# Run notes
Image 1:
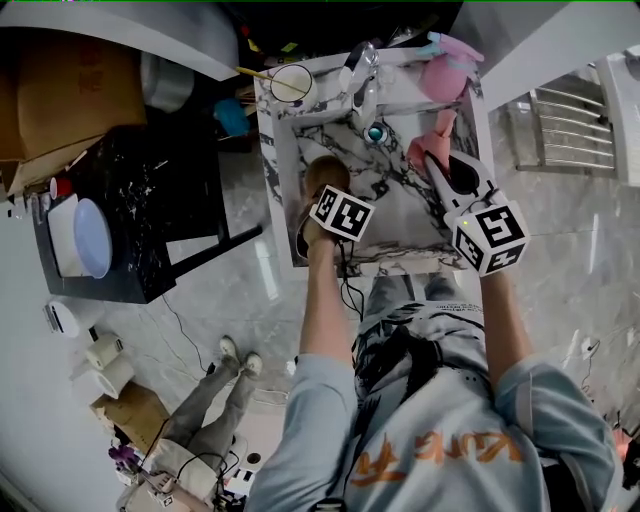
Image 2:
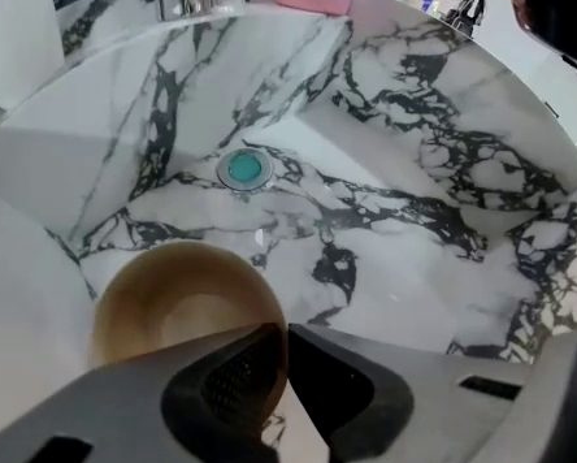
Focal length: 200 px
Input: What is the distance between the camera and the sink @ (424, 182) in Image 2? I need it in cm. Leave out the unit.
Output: 22.7
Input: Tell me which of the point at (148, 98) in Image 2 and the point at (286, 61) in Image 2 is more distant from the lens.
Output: point at (286, 61) in Image 2
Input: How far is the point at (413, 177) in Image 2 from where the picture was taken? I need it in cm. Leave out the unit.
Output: 22.7
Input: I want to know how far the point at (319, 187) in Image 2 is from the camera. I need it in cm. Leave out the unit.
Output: 20.1
